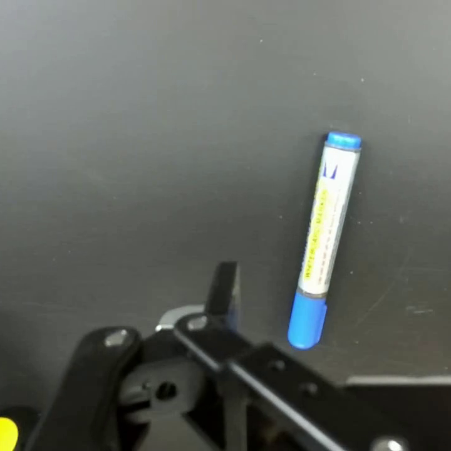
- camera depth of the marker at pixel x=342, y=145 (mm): 233
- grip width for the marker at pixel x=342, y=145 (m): 0.017
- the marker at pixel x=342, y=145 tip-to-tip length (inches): 5.0
